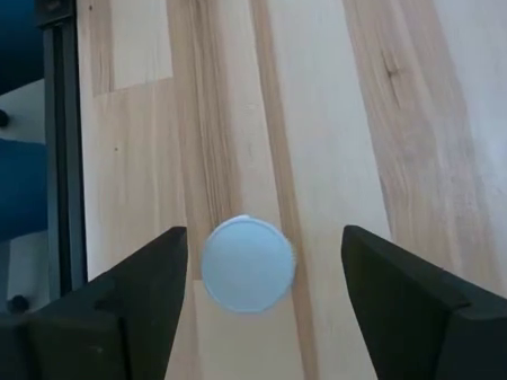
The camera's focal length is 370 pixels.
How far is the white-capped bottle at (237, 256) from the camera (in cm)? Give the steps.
True span ≈ 2.5 cm
Opposite edges: (211, 233), (282, 296)
Span in the image = sqrt((282 - 211)^2 + (296 - 233)^2) = 95 px
Distance = focal length * true span / span in the image = 370 * 2.5 / 95 = 9.7 cm
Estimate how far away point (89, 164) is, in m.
0.19
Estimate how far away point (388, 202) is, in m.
0.15
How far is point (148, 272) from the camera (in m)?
0.08
